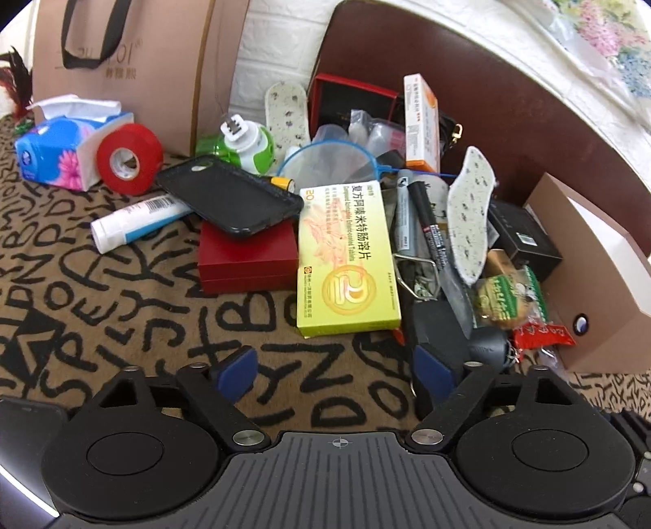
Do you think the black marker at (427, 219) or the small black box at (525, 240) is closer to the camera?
black marker
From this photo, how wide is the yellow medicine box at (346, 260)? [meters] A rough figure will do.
0.07
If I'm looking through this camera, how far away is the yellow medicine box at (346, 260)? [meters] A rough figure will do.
0.21
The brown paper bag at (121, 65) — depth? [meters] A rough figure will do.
0.22
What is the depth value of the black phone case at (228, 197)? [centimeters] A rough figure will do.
22
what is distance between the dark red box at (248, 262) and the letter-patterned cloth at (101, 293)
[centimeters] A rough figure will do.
12
